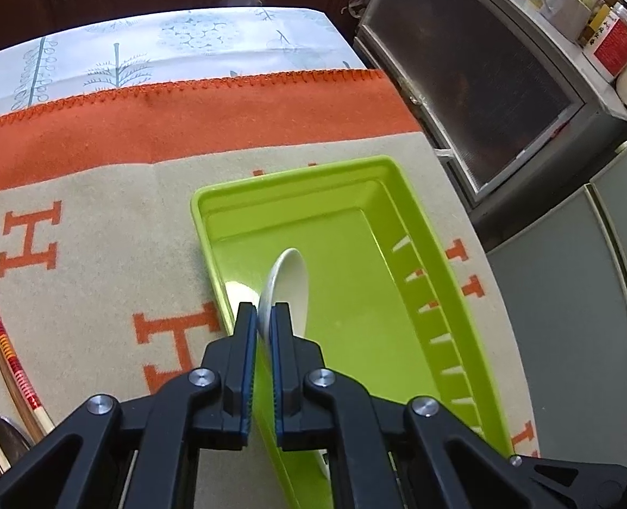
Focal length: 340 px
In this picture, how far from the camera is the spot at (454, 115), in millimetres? ~570 mm.
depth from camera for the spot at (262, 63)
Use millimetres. ~252 mm.
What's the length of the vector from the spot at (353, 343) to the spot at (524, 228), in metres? ~0.532 m.
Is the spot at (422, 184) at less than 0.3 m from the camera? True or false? True.
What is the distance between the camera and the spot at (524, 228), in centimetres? ~54.2 cm.
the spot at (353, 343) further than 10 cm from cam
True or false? True.
